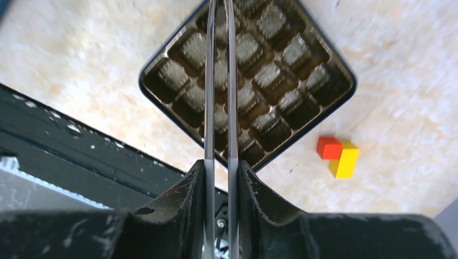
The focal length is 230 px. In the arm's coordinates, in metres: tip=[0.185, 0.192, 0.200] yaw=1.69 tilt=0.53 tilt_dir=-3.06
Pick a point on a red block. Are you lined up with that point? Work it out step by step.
Red block: pixel (329, 147)
Going straight down, the gripper lands at: (221, 103)
Error right in the picture ≈ 0.151 m
Error up in the picture ≈ -0.059 m
Picture right, in the arm's axes = (cos(yaw), sin(yaw)) = (cos(1.69), sin(1.69)) = (-0.119, 0.993)
Picture up, in the arm's axes = (-sin(yaw), cos(yaw)) = (-0.993, -0.119)
Move = error right · picture right + error up · picture up = 0.151 · (-0.119, 0.993) + (-0.059) · (-0.993, -0.119) = (0.041, 0.157) m
New position = tip + move = (0.185, 0.192) + (0.041, 0.157) = (0.226, 0.349) m
Length of the move = √(0.041² + 0.157²) = 0.162 m
Lined up (within 0.02 m)? 0.162 ≥ 0.02, so no
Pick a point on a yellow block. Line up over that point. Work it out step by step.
Yellow block: pixel (345, 160)
Going straight down, the gripper lands at: (221, 103)
Error right in the picture ≈ 0.179 m
Error up in the picture ≈ -0.081 m
Picture right, in the arm's axes = (cos(yaw), sin(yaw)) = (cos(1.69), sin(1.69)) = (-0.119, 0.993)
Picture up, in the arm's axes = (-sin(yaw), cos(yaw)) = (-0.993, -0.119)
Move = error right · picture right + error up · picture up = 0.179 · (-0.119, 0.993) + (-0.081) · (-0.993, -0.119) = (0.059, 0.187) m
New position = tip + move = (0.185, 0.192) + (0.059, 0.187) = (0.244, 0.379) m
Length of the move = √(0.059² + 0.187²) = 0.196 m
Lined up before the move (within 0.02 m)? 0.196 ≥ 0.02, so no
